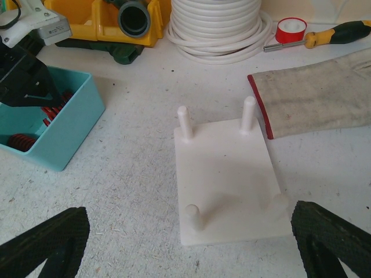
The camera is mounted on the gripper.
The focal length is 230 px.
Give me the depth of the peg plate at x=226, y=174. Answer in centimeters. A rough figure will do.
The camera is 28 cm from the peg plate at x=226, y=174.
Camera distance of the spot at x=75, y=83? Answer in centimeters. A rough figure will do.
Looks like 35 cm.
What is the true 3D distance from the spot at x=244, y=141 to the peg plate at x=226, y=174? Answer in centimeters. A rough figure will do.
Roughly 6 cm.
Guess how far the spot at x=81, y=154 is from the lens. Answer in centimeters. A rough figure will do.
Approximately 34 cm.
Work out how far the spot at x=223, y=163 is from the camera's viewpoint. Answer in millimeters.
About 288 mm.
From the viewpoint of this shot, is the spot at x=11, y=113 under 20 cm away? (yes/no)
no
